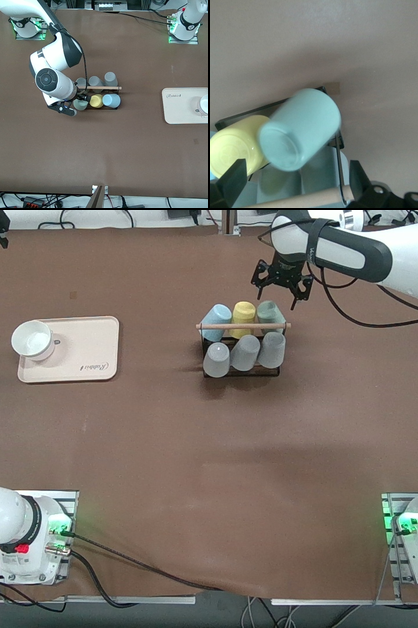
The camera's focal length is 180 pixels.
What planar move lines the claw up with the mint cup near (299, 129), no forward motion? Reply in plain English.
Jog 0 inches to the left and 1 inch up.

